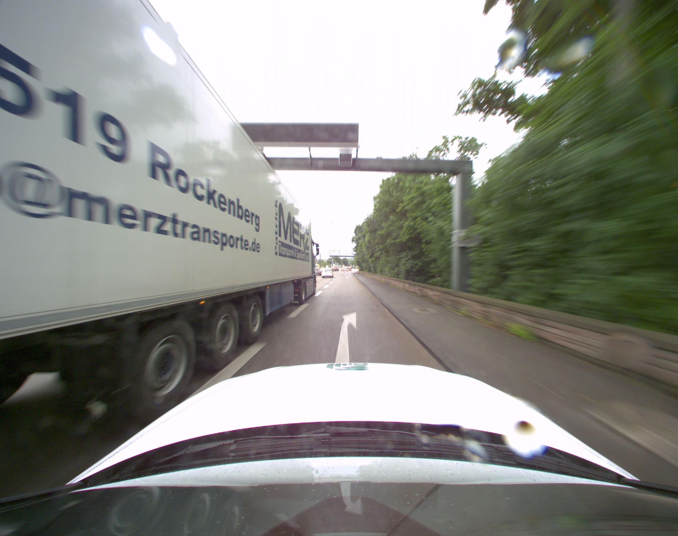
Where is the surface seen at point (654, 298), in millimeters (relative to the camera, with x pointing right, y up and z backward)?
(4274, -431, -3495)

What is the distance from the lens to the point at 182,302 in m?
2.78

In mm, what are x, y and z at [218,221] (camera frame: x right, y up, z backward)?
(-1796, 641, -3634)

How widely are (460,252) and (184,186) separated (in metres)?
9.08

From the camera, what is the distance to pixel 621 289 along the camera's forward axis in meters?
3.71

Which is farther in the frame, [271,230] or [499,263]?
[499,263]

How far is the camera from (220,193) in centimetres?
364

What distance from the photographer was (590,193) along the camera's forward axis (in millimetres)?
4013

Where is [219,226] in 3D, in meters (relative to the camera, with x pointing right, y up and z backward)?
(-1.77, 0.56, -3.61)

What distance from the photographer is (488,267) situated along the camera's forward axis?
758 centimetres

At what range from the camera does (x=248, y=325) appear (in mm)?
4933

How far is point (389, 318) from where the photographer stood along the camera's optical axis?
7.60 m

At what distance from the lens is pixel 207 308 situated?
3.53 m

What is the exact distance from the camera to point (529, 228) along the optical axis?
20.9 ft

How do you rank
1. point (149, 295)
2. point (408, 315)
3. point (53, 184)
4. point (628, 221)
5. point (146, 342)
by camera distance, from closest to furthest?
point (53, 184) → point (146, 342) → point (149, 295) → point (628, 221) → point (408, 315)

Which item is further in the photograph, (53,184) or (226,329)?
(226,329)

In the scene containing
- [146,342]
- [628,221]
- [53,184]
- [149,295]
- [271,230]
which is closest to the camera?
[53,184]

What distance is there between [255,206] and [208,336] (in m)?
2.63

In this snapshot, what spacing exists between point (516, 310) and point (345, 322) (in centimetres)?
406

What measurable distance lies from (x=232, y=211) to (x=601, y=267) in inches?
232

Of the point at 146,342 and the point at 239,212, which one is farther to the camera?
the point at 239,212

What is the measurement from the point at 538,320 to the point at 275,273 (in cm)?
565

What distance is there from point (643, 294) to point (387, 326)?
14.6 feet
